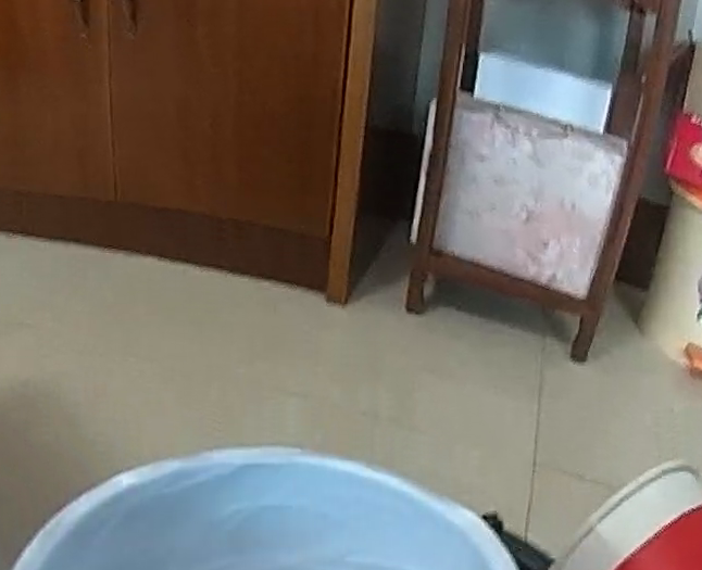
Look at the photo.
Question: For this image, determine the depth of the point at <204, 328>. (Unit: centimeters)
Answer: About 96.4 centimeters

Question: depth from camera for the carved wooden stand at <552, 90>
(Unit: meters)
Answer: About 1.034 meters

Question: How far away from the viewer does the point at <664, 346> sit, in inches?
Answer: About 43.8 inches

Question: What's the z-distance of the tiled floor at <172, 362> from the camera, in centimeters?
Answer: About 87.7 centimeters

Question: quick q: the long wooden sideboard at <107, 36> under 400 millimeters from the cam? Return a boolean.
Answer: False

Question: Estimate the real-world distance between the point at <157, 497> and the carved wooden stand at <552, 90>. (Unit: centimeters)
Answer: About 105.8 centimeters

